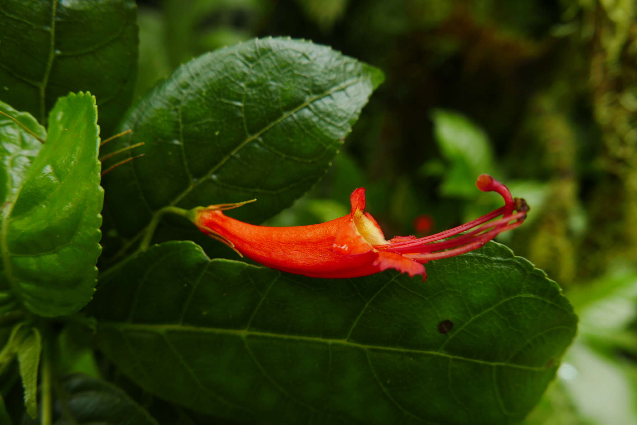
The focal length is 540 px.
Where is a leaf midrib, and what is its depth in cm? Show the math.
Position in the image: (316, 340)
Opposite edges: (99, 324), (545, 368)
Apparent size = sqrt((545 - 99)**2 + (368 - 324)**2) = 448 px
True size ~ 8.5 cm
Depth = focal length * true size / apparent size = 540 * 8.5 / 448 = 10.2 cm
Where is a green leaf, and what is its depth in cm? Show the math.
Position in the image: (237, 130)
Opposite edges: (105, 191), (375, 69)
Apparent size = sqrt((375 - 105)**2 + (191 - 69)**2) = 296 px
True size ~ 5.8 cm
Depth = focal length * true size / apparent size = 540 * 5.8 / 296 = 10.6 cm
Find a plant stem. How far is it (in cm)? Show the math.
Position in the image: (156, 222)
Opposite edges: (139, 243), (178, 207)
Apparent size = sqrt((178 - 139)**2 + (243 - 207)**2) = 53 px
True size ~ 1.1 cm
Depth = focal length * true size / apparent size = 540 * 1.1 / 53 = 11.2 cm
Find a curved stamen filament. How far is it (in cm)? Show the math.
Position in the image: (453, 240)
Opposite edges: (374, 247), (525, 215)
Apparent size = sqrt((525 - 374)**2 + (247 - 215)**2) = 154 px
True size ~ 2.5 cm
Depth = focal length * true size / apparent size = 540 * 2.5 / 154 = 8.8 cm
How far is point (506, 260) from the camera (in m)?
0.091
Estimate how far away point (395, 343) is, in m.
0.094
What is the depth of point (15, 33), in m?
0.100
